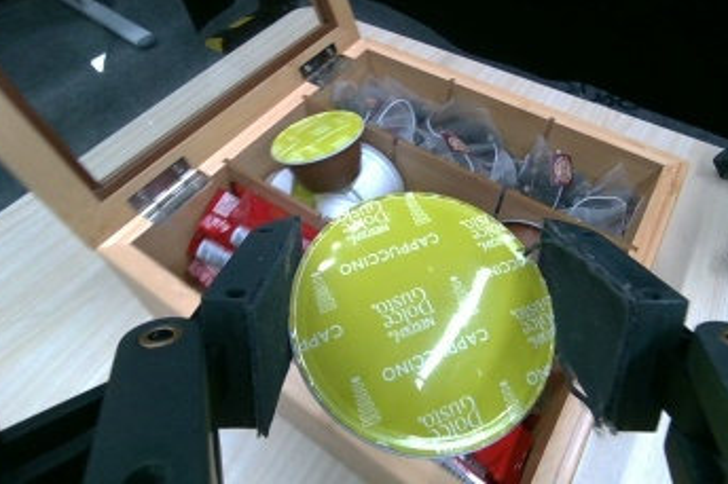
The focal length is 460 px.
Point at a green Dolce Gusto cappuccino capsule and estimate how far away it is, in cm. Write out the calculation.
Position in the image: (422, 318)
Edges: (290, 325), (553, 325)
Apparent span = 553 - 290 = 263 px
True span ≈ 4.9 cm
Depth = focal length × true span / apparent span = 460 × 4.9 / 263 = 8.6 cm
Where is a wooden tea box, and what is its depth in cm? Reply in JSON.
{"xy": [130, 193], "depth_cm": 23.3}
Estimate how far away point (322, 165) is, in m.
0.239
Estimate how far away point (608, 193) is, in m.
0.274
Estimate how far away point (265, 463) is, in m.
0.233
